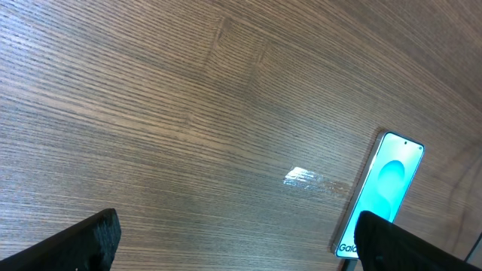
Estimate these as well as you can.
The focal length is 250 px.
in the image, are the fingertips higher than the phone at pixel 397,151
No.
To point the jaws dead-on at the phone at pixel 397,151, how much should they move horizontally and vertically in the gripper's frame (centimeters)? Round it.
It's 16 centimeters to the right and 6 centimeters down.
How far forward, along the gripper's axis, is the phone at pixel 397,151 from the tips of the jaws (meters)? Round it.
0.15 meters from the fingertips.
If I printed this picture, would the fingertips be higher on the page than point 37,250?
Yes.
